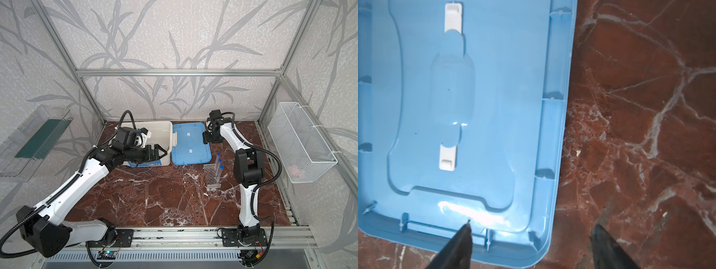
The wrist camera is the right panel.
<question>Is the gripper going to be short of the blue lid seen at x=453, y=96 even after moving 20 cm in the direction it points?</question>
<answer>no</answer>
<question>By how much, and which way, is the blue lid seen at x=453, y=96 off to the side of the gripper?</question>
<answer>Probably 0.080 m to the left.</answer>
